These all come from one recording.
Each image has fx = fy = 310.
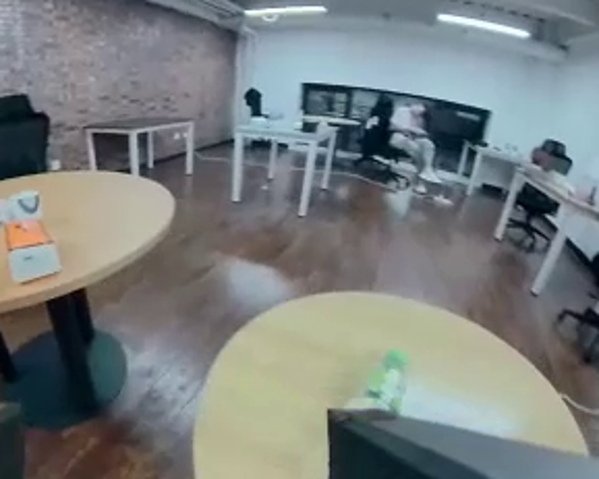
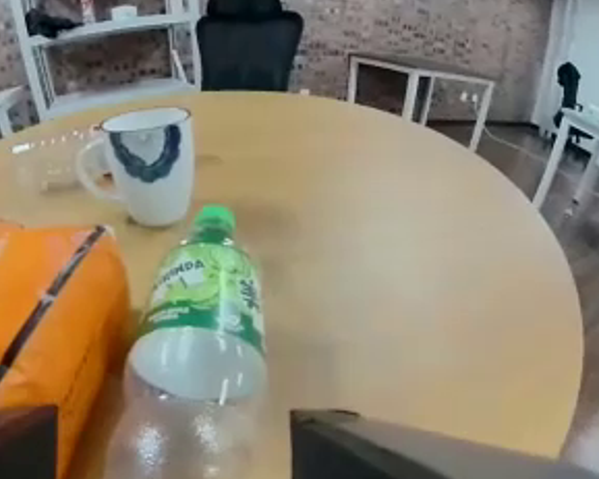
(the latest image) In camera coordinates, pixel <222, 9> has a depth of 1.28 m.
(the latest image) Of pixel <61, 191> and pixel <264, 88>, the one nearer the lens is pixel <61, 191>.
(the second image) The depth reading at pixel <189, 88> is 1.78 m.
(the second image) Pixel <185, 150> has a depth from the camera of 0.23 m.
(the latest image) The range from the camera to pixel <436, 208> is 0.35 m.
